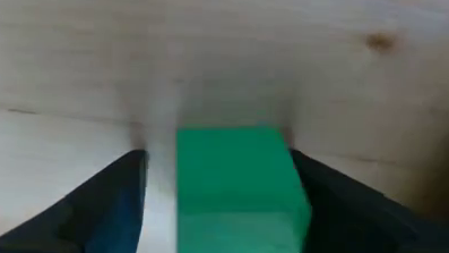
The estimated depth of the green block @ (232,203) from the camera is 8.2 centimeters.
